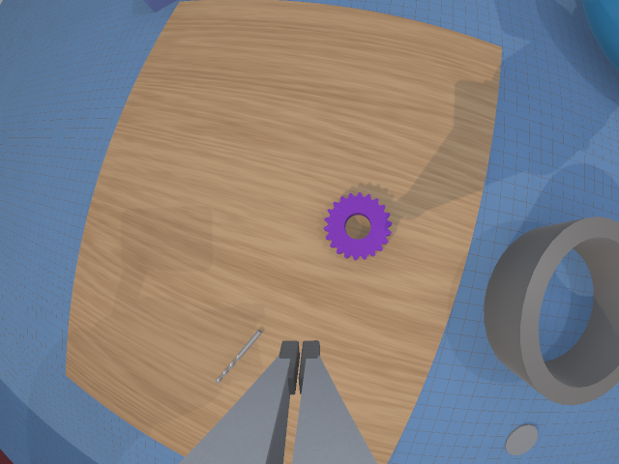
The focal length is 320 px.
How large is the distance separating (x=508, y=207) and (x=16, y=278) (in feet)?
1.421

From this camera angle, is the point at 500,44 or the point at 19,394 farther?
the point at 19,394

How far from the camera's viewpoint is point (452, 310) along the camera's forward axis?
16.5 cm

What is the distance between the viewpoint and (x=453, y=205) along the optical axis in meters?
0.167

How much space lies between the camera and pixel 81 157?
222 millimetres

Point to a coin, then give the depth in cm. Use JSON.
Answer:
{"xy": [521, 439], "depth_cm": 14.6}

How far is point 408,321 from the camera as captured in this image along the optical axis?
16.6 cm

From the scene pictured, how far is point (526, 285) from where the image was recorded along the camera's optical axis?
117 millimetres

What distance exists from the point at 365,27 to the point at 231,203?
0.148 m

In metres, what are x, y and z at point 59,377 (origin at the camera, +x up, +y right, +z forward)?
(-0.135, -0.235, 0.213)

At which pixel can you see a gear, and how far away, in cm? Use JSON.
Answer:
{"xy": [358, 209], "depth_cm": 16.7}

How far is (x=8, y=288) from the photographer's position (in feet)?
0.773

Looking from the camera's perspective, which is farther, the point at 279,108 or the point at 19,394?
the point at 19,394

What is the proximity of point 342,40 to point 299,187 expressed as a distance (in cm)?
10.6

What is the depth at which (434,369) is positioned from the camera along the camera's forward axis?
0.164 meters

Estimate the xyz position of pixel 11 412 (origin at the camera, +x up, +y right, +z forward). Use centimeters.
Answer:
(-22.7, -38.2, 23.1)

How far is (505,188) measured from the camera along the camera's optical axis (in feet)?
0.539

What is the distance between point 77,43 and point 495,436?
51.4 centimetres
